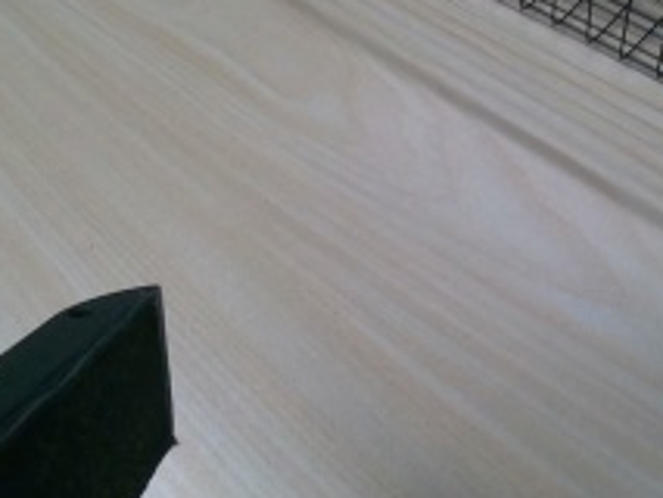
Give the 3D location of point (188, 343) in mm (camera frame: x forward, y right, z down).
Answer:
(196, -39, 27)

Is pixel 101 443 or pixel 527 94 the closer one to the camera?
pixel 101 443

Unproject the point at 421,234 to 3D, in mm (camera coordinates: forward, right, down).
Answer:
(194, 27, -4)

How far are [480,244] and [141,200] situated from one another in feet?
0.361

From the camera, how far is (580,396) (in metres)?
0.160

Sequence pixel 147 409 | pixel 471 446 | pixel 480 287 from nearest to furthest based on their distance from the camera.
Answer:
pixel 147 409
pixel 471 446
pixel 480 287

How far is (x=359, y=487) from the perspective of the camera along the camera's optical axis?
16.4cm

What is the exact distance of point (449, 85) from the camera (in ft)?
0.721

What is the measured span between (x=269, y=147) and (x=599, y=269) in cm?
11.1

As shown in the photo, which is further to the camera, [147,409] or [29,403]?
[147,409]

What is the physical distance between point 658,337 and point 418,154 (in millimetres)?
89

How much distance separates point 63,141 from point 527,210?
16.1 centimetres

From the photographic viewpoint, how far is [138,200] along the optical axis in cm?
22.7

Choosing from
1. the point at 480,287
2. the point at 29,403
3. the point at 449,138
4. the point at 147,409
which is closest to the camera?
the point at 29,403

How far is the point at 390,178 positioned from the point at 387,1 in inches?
3.10

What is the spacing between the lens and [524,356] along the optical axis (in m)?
0.169

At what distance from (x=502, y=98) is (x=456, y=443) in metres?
0.110

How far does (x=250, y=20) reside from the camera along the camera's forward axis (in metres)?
0.258

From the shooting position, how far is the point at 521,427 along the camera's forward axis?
0.160 metres

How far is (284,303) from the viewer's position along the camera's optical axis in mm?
194

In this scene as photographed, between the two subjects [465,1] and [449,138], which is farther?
[465,1]

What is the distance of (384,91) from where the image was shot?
225 mm

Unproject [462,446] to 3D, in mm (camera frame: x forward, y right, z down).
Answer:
(162, 32, 48)
